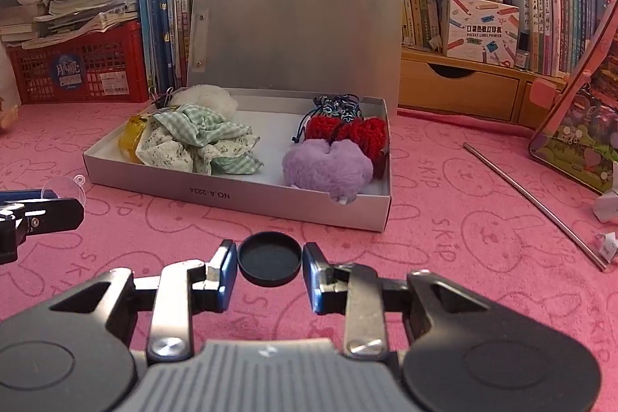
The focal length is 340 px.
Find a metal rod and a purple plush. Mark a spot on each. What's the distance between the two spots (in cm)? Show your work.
Metal rod: at (557, 222), depth: about 24.0 cm
Purple plush: at (336, 168), depth: about 27.5 cm
Offset in the image plane: about 23.4 cm
Depth offset = 27.5 - 24.0 = 3.5 cm
Total distance = sqrt(offset in the image plane^2 + depth offset^2) = sqrt(23.4^2 + 3.5^2) = 23.7 cm
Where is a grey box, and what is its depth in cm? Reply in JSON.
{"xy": [296, 35], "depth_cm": 46.3}
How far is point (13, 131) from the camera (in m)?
0.485
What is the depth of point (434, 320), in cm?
6.2
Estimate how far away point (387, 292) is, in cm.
8.5
